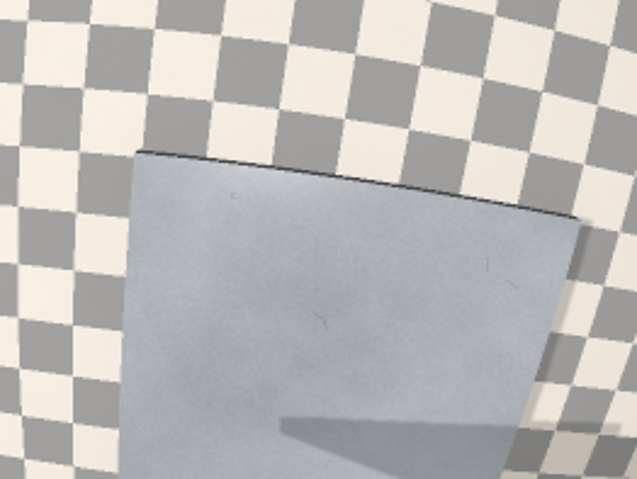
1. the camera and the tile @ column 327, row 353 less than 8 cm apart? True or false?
False
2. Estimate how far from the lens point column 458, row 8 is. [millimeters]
Around 142 mm
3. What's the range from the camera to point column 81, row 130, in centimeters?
Around 14.5 cm
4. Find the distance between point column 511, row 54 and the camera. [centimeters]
Around 14.6 cm
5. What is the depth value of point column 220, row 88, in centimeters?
Around 14.5 cm
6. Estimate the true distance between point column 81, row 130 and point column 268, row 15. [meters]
Around 0.046 m
